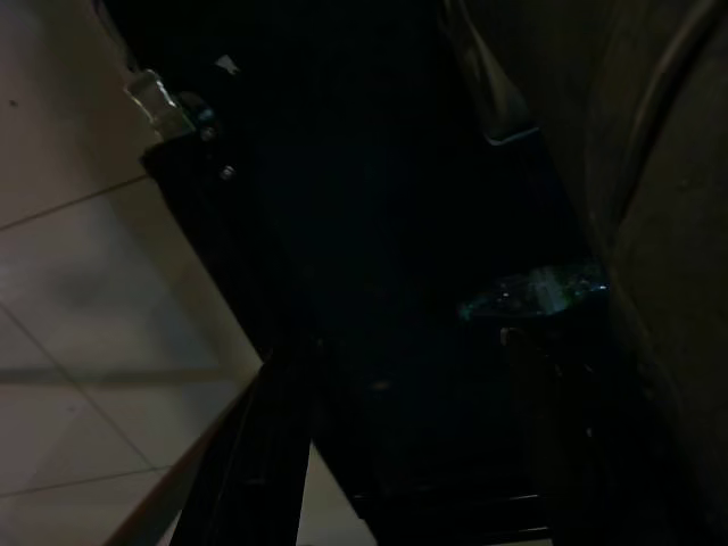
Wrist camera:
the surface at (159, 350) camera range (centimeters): 86
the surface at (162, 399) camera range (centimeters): 91
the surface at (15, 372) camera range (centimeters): 85
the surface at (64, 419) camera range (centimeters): 90
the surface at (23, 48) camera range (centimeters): 60
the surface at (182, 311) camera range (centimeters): 82
